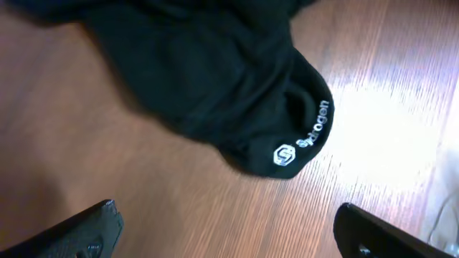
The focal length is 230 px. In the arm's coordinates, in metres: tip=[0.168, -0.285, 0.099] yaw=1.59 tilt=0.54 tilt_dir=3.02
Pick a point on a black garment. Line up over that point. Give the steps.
Black garment: at (212, 67)
Going straight down, the gripper lands at: (217, 180)
Gap right in the image ≈ -0.005 m
Gap up in the image ≈ 0.100 m
Image right, in the arm's axes = (cos(yaw), sin(yaw)) = (cos(1.59), sin(1.59)) = (-0.019, 1.000)
Image up, in the arm's axes = (-sin(yaw), cos(yaw)) = (-1.000, -0.019)
Move = gap right × image right + gap up × image up = -0.005 × (-0.019, 1.000) + 0.100 × (-1.000, -0.019) = (-0.100, -0.007) m
Target = tip + move = (0.168, -0.285) + (-0.100, -0.007) = (0.068, -0.292) m
Length of the move = √((-0.100)² + (-0.007)²) = 0.100 m
Lined up before moving (within 0.02 m)? 0.100 ≥ 0.02, so no
